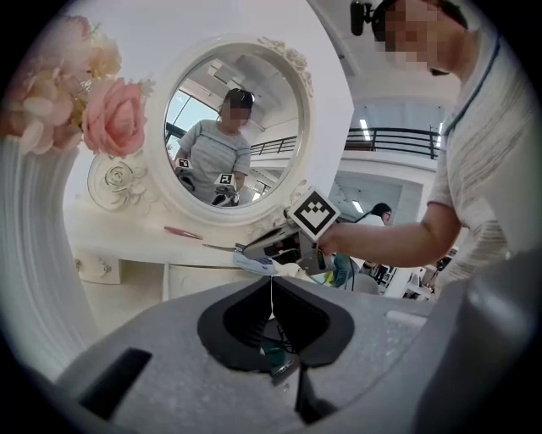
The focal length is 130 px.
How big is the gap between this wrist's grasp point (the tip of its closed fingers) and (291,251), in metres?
0.134

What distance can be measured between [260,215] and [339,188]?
417.9 centimetres

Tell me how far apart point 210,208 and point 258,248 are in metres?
0.190

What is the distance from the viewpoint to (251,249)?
0.787 feet

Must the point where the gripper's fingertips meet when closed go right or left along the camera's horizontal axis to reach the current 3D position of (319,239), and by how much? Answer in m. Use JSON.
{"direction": "right", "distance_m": 0.079}

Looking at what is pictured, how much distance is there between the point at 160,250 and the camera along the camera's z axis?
0.676 ft

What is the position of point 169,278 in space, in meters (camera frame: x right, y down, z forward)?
(-0.171, 0.109, 0.169)

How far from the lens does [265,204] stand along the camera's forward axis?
0.451 m

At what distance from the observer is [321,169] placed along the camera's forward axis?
629 millimetres

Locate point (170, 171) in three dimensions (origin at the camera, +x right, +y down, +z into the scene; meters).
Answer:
(-0.239, -0.101, 0.250)

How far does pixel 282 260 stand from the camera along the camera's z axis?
270 mm

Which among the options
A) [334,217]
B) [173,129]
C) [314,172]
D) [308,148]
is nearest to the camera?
[334,217]

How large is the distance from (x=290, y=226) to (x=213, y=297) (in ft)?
0.606

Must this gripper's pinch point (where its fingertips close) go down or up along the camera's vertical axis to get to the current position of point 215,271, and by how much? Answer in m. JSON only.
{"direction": "down", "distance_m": 0.073}

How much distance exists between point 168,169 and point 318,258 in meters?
0.379

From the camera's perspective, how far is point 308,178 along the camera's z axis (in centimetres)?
55.6

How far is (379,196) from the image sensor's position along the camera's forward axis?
3011mm

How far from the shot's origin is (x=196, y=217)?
1.003ft

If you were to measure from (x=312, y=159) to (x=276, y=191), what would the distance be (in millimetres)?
243

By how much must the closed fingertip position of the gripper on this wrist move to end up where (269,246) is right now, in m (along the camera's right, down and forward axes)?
(-0.011, 0.004, 0.116)

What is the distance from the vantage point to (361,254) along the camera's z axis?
0.203m

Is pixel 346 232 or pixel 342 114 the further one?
pixel 342 114

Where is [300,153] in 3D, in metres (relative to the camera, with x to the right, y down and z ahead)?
(0.119, -0.251, 0.489)

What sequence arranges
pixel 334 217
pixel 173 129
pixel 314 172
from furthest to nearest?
pixel 314 172 → pixel 173 129 → pixel 334 217

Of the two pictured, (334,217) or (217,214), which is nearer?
(334,217)

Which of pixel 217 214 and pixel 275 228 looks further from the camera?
pixel 217 214

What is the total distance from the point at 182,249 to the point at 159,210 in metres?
0.116
